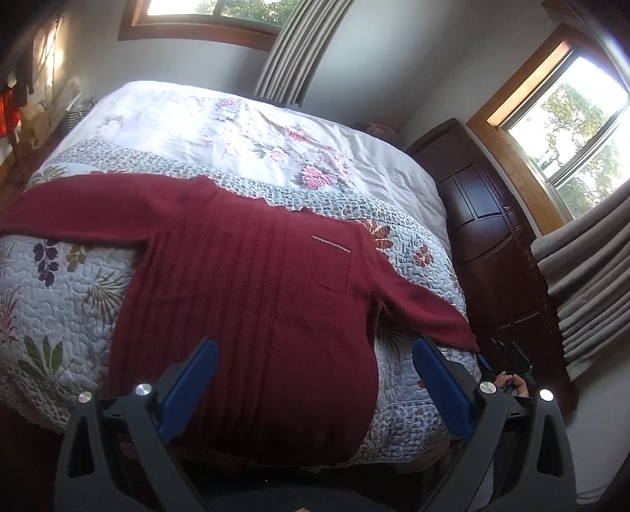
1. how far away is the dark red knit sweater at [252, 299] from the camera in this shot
Approx. 34.6 cm
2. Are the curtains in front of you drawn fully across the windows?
No, they're pulled aside.
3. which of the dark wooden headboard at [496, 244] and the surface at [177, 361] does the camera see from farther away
The dark wooden headboard at [496, 244]
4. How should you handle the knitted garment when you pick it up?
Grip the fabric gently and lift it without tugging, so the knit doesn't stretch or snag.
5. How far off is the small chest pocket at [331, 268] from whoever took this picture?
Approx. 44.9 cm
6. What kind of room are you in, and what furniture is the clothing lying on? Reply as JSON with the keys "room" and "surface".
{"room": "bedroom", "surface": "bed"}
